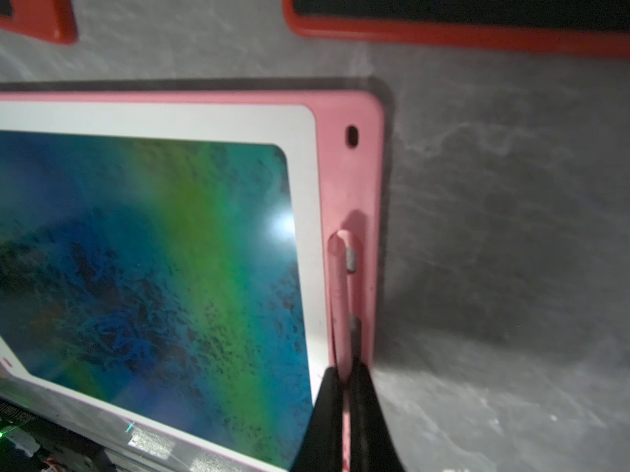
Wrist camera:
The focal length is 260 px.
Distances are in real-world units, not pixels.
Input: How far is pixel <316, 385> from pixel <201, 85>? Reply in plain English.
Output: The vector from pixel <316, 385> to pixel <201, 85> has a length of 0.108 m.
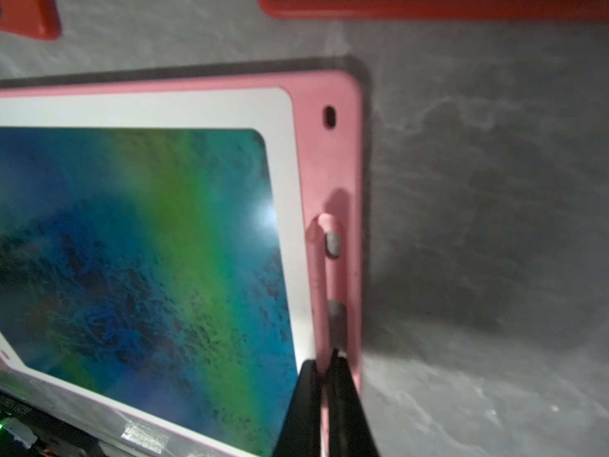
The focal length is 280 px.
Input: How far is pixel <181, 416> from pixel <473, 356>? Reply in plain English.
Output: The vector from pixel <181, 416> to pixel <473, 356> has a length of 0.165 m.
